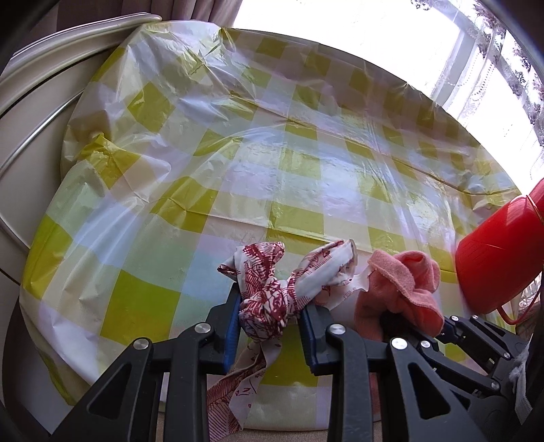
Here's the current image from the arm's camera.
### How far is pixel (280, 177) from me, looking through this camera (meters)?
Approximately 0.242 m

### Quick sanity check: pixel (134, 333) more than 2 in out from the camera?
Yes

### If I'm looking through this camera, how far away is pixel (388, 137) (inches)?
Approximately 15.4 in

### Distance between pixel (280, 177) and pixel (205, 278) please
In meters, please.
Approximately 0.148 m

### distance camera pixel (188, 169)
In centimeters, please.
Approximately 21.9 cm

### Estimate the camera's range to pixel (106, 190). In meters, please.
Approximately 0.138 m

